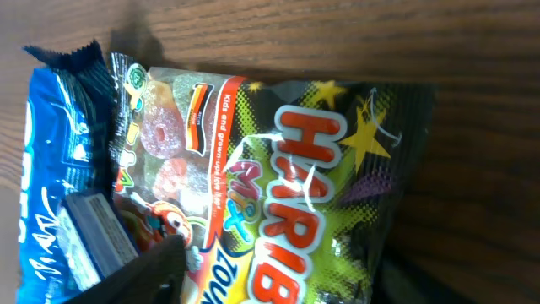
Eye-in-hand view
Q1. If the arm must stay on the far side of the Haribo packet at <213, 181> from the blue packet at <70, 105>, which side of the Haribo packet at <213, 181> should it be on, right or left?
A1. right

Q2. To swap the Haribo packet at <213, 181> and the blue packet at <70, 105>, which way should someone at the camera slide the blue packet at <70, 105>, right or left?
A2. right

